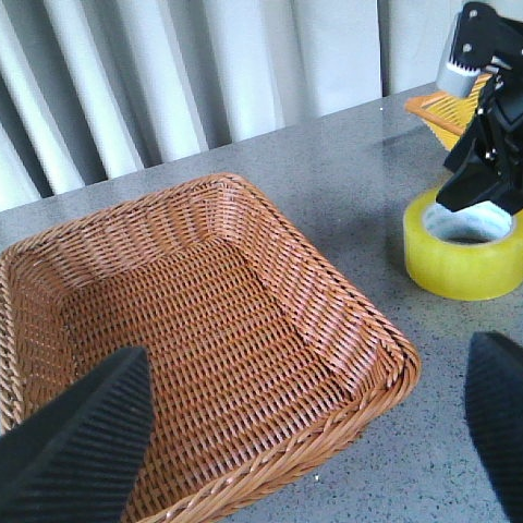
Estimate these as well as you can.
[request] What about the brown wicker basket at pixel (274, 360), within 70cm of the jaw tips?
[reply] yes
